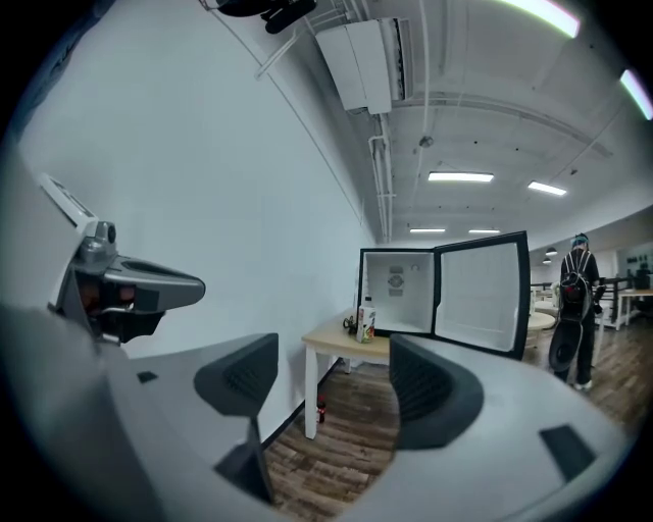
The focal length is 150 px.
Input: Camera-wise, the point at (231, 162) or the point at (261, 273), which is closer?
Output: The point at (231, 162)
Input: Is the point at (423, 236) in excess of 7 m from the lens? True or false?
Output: False
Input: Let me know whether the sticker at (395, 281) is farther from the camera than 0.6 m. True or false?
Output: True
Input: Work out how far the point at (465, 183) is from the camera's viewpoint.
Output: Approximately 2.87 m
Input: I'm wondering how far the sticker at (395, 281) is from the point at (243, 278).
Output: Approximately 0.87 m
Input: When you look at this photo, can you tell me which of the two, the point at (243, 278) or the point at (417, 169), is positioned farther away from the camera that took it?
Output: The point at (417, 169)
